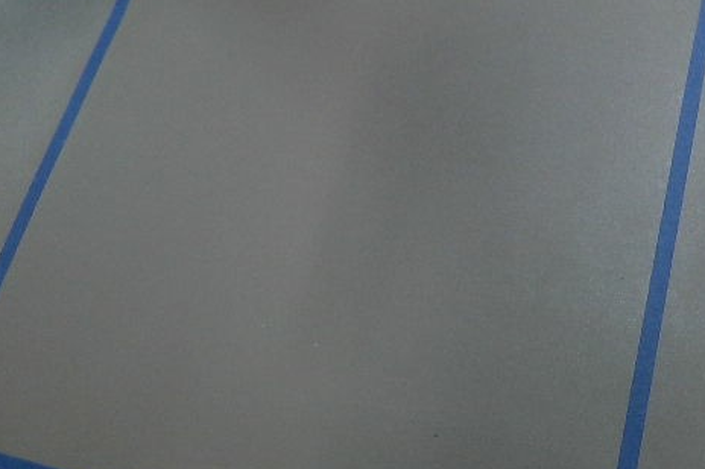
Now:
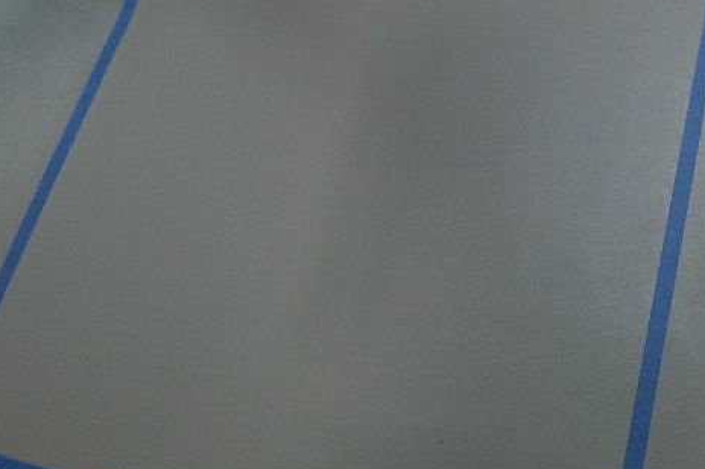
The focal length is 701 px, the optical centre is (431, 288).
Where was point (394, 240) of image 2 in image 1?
[389, 235]
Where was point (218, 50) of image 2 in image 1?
[211, 45]
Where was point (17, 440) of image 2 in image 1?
[12, 437]
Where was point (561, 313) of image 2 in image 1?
[556, 307]
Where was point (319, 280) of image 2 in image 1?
[314, 274]
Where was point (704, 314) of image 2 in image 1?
[699, 307]
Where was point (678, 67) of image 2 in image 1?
[673, 60]
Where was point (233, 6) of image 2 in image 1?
[226, 1]
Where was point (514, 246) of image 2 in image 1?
[509, 240]
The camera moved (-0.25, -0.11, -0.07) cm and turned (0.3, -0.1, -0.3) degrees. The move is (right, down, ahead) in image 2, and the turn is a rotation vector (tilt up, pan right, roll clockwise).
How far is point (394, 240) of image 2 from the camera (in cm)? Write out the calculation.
Same point in image 1: (389, 235)
Lens distortion: small
Corrected for the turn = (389, 235) rotated by (-0.3, 0.1, 0.3) degrees = (391, 238)
Disparity in x = 391 - 394 = -3 px, too small to triangulate
Estimated depth ≈ 42.6 cm
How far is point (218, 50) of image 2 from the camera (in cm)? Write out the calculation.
Same point in image 1: (211, 45)
Lens distortion: small
Corrected for the turn = (211, 45) rotated by (-0.3, 0.1, 0.3) degrees = (214, 48)
Disparity in x = 214 - 218 = -4 px, too small to triangulate
Estimated depth ≈ 48.7 cm
